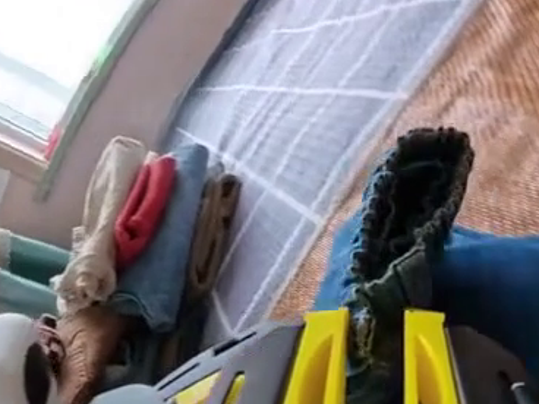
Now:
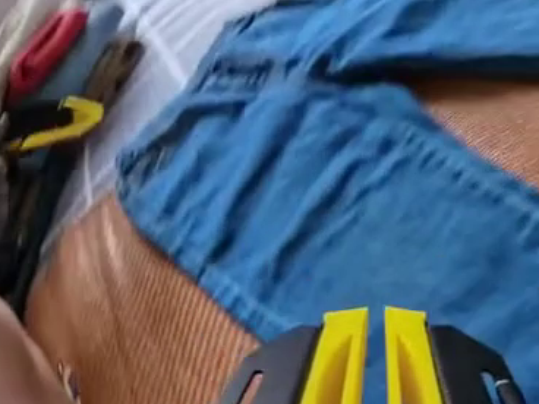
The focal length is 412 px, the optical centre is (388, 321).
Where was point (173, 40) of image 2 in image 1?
[267, 168]
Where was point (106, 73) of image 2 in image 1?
[211, 215]
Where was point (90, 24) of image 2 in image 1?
[180, 171]
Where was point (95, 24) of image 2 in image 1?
[186, 170]
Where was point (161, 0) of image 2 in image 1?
[236, 134]
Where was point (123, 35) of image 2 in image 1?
[215, 175]
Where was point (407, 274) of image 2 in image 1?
out of view
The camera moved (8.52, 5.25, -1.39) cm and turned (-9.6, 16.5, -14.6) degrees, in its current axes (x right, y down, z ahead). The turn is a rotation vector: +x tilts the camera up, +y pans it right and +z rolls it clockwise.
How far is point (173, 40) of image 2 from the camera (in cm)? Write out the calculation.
In image 1: (267, 168)
Lens distortion: too large to triangulate
Depth ≈ 65.2 cm
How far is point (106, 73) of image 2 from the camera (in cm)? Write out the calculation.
In image 1: (211, 215)
Lens distortion: too large to triangulate
Depth ≈ 63.6 cm
